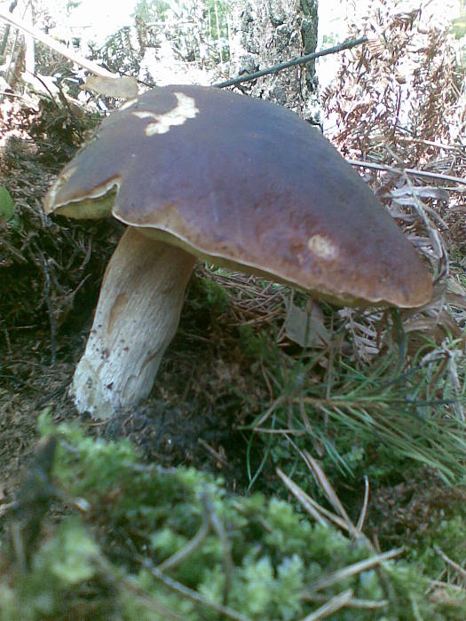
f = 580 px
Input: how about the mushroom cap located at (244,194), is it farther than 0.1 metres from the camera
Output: Yep
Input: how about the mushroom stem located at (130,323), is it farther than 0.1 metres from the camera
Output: Yep
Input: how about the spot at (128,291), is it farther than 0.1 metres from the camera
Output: Yep
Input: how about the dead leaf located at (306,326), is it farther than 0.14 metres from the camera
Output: Yep
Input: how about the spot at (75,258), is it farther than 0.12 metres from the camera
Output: Yep
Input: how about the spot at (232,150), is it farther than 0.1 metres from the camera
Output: Yep
